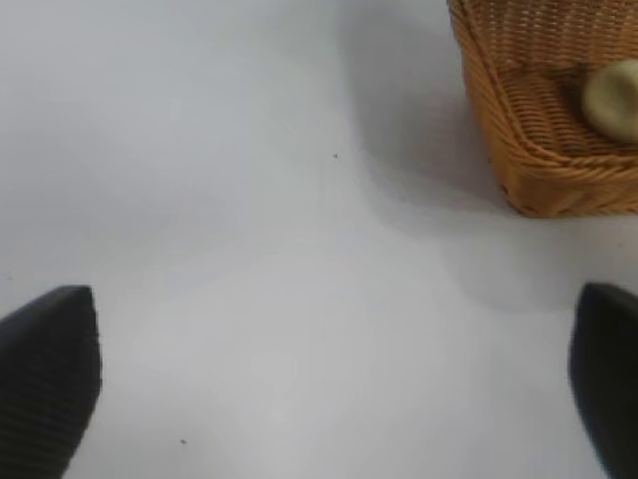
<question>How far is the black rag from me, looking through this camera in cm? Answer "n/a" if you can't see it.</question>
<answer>n/a</answer>
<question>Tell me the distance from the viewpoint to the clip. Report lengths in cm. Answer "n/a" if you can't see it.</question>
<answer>n/a</answer>
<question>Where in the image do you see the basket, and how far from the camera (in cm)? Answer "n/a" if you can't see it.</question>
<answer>(607, 172), 36.1 centimeters</answer>
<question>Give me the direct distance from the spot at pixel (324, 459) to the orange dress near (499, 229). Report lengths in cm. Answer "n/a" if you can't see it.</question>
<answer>n/a</answer>
